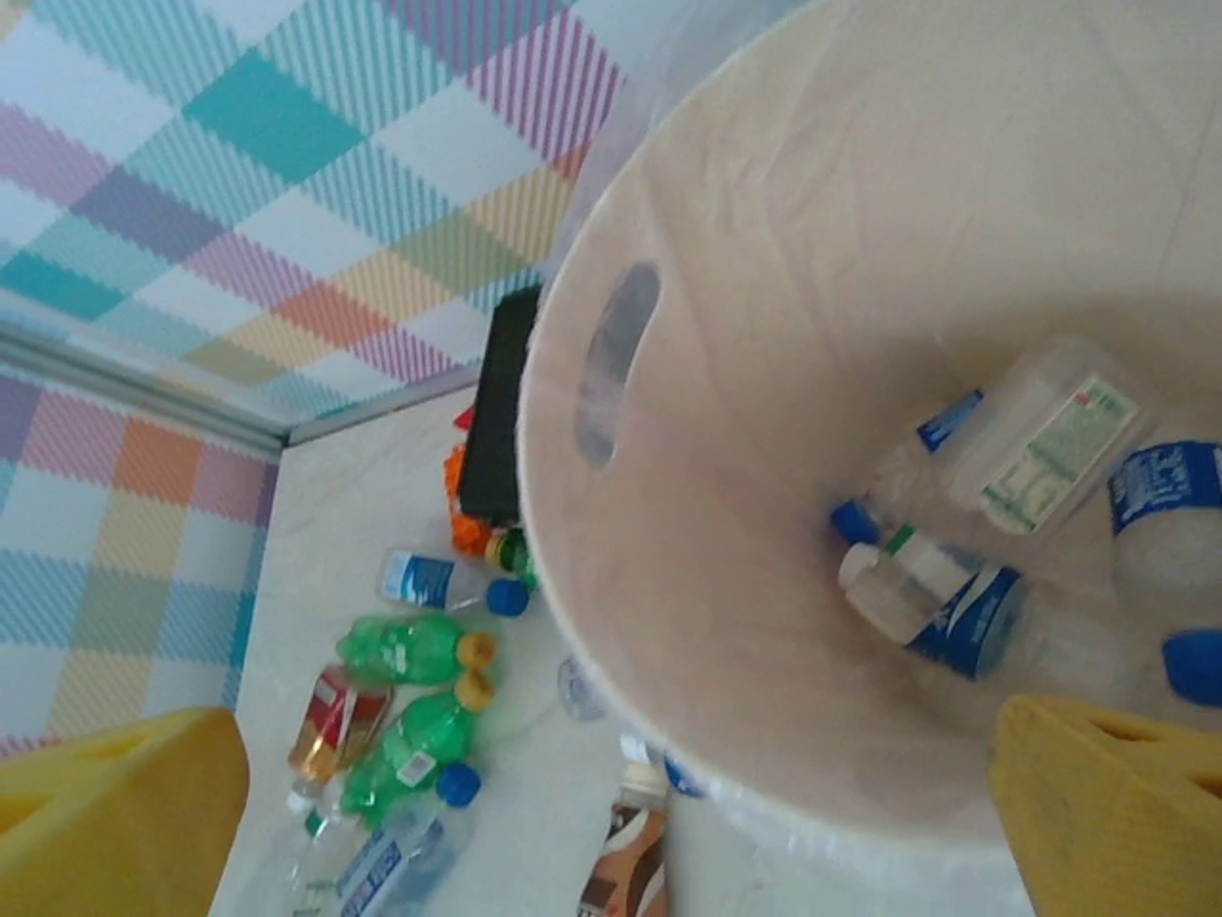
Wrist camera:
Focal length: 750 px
Input: teleop here, will the green-white label at (1041, 476) fit between the pads at 0.07 m open?
A. Yes
B. No
Output: A.
Input: What's the span of the green-white label at (1041, 476) along its longest direction?
A. 0.08 m
B. 0.04 m
Output: A.
Input: what's the real distance the green-white label at (1041, 476) to the cap at (461, 784)
A. 0.15 m
B. 0.46 m
C. 0.26 m
Output: B.
